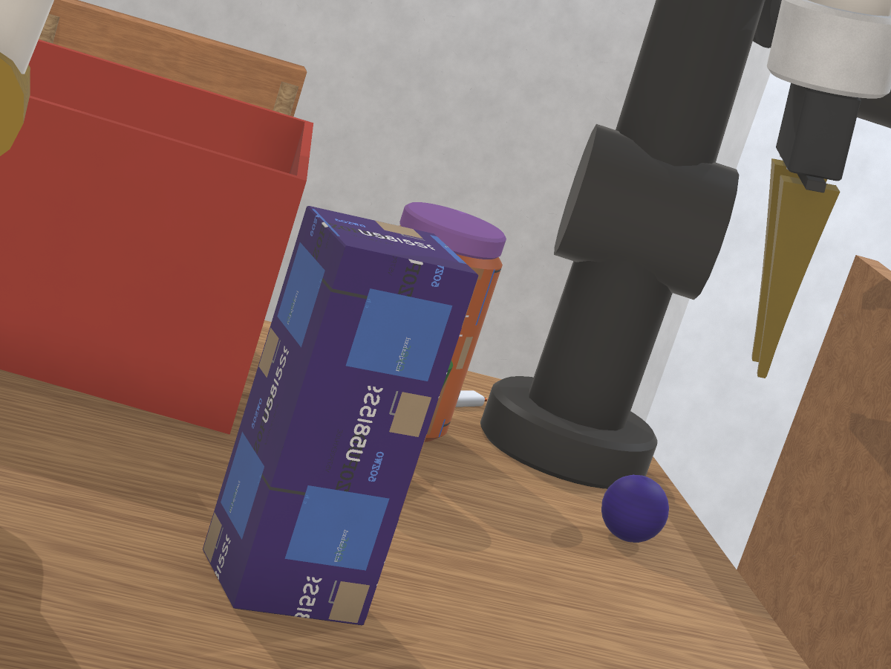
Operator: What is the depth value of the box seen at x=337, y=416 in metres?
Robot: about 1.02m
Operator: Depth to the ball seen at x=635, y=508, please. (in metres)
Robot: about 1.30m
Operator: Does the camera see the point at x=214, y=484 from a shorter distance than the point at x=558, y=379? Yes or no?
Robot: yes
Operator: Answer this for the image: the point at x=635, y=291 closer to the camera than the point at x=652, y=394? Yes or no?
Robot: yes
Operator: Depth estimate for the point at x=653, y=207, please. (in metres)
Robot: about 1.37m
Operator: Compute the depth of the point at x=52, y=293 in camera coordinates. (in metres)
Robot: about 1.26m
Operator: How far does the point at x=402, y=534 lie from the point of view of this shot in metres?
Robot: about 1.21m
